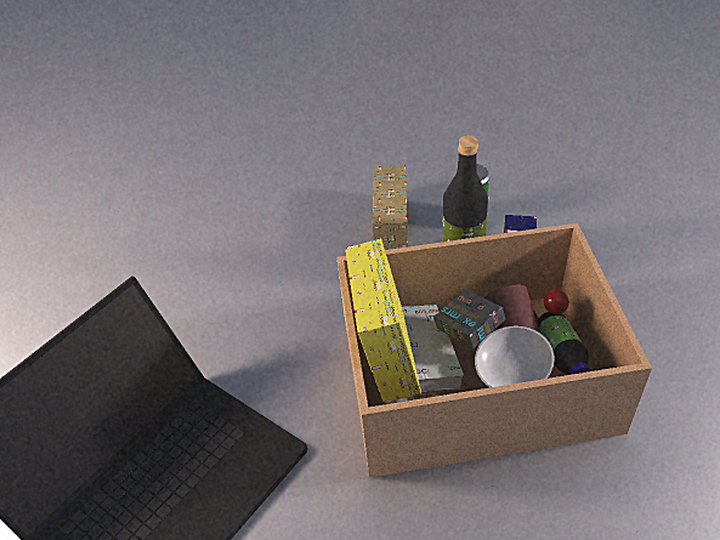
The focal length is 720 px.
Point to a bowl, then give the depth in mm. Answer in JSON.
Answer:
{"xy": [514, 357], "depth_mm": 1078}

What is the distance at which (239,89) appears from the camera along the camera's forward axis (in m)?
1.843

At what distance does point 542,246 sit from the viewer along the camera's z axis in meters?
1.185

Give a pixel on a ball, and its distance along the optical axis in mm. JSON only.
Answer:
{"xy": [556, 301], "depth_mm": 1108}

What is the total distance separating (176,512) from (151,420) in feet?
0.543

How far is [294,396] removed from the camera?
1178 mm

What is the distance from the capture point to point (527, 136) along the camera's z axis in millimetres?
1626

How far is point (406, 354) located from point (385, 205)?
43.6cm

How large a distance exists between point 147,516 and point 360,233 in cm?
65.8

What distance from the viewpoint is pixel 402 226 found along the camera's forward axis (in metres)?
1.322

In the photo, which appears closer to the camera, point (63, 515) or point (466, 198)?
point (63, 515)

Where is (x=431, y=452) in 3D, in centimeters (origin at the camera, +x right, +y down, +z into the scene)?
(10.5, 26.4, 103.8)

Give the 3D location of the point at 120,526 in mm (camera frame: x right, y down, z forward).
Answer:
(-337, 362, 1030)

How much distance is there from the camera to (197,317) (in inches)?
51.69

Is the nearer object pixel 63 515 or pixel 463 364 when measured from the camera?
pixel 63 515

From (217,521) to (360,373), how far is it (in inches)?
11.61

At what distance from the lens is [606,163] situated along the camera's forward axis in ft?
5.056

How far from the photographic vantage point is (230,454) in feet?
3.602

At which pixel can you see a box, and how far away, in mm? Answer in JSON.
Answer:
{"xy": [469, 318], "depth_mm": 1096}
